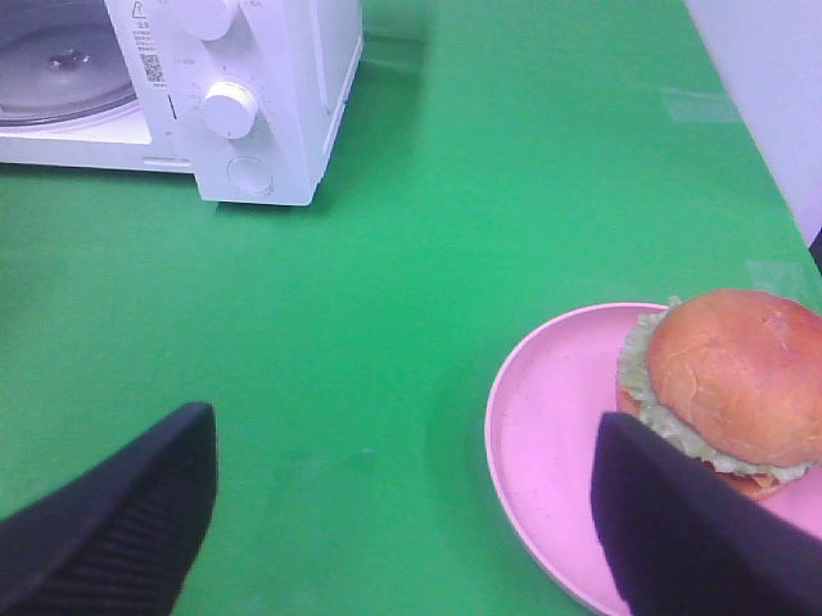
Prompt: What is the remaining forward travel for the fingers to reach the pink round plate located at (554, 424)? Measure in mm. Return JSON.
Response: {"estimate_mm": 238}

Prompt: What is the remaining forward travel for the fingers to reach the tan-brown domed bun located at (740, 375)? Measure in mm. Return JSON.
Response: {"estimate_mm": 178}

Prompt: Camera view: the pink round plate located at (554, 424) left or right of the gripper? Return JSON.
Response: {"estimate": "right"}

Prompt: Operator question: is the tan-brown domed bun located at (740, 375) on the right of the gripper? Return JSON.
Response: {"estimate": true}

